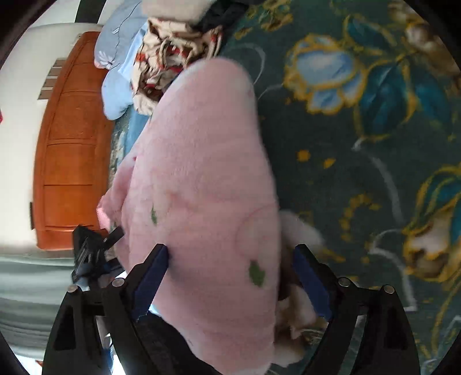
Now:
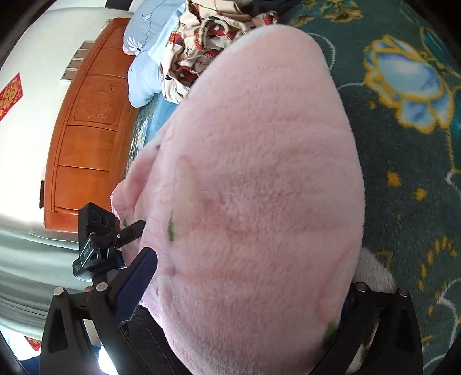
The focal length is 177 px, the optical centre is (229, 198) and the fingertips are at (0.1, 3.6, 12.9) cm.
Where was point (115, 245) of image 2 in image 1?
[104, 247]
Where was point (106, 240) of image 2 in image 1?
[96, 244]
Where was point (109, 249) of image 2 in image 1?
[99, 252]
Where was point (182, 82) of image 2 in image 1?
[150, 97]
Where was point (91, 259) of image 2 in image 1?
[84, 263]
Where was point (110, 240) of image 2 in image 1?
[99, 244]
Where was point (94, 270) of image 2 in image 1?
[88, 276]
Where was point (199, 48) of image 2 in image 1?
[161, 67]
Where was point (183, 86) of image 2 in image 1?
[152, 100]
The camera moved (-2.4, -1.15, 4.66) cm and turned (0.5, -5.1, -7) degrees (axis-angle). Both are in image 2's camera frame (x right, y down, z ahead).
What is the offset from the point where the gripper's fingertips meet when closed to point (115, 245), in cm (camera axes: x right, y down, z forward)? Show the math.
Match in image 1: (104, 247)
Lens distortion: too large to triangulate
Estimated depth ≈ 18.2 cm
Right of the camera ≈ -14.2 cm
Down from the camera ≈ 5.8 cm
Offset = (right, down, depth) - fingertips = (-14.2, 5.8, 18.2) - (0.1, 3.6, 12.9) = (-14.3, 2.2, 5.3) cm
Would closing now pinch that exact spot? no
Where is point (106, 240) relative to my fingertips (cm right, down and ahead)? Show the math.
Match in image 1: (96, 244)
Lens distortion: too large to triangulate
Estimated depth ≈ 17.1 cm
Right of the camera ≈ -14.9 cm
Down from the camera ≈ 5.1 cm
Offset = (right, down, depth) - fingertips = (-14.9, 5.1, 17.1) - (0.1, 3.6, 12.9) = (-15.0, 1.5, 4.2) cm
Would closing now pinch that exact spot? no
